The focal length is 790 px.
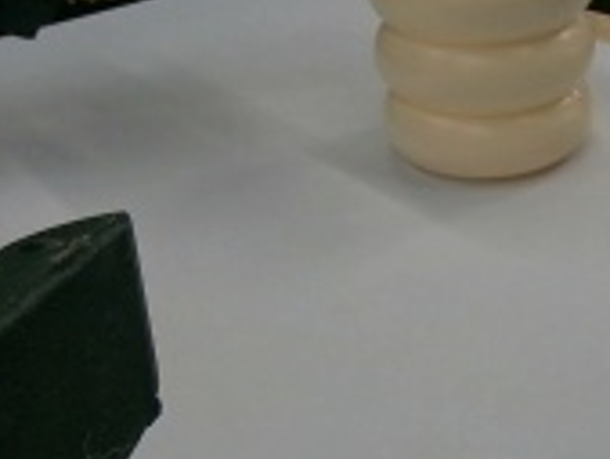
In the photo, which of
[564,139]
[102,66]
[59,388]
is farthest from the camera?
[102,66]

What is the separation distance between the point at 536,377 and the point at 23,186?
0.280m

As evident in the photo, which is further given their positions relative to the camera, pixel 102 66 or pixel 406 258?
pixel 102 66

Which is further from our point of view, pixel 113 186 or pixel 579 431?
pixel 113 186

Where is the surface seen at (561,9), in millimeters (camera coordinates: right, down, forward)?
(106, -92, 314)

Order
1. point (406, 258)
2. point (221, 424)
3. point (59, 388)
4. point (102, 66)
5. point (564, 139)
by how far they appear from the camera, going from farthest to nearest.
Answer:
point (102, 66) → point (564, 139) → point (406, 258) → point (221, 424) → point (59, 388)

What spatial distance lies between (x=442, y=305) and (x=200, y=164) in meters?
0.172

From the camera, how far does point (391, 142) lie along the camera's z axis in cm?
38.1

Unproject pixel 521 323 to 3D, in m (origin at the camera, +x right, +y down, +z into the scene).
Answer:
(0.077, 0.033, 0.269)

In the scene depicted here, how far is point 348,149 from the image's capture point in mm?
405

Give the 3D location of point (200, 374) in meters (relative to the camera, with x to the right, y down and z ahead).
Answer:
(-0.033, 0.049, 0.277)

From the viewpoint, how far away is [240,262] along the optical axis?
1.090ft

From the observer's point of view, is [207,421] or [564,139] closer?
[207,421]

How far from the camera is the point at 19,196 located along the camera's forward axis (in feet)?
1.351

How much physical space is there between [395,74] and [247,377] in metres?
0.155

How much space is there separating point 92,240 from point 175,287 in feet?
0.792

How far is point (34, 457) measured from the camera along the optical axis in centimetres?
7.4

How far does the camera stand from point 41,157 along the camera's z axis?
0.446 m

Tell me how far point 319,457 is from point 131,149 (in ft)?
0.818

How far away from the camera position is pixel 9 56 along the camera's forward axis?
1.961 feet

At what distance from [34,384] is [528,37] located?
289mm

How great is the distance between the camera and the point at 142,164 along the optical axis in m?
0.422

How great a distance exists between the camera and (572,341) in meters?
0.256
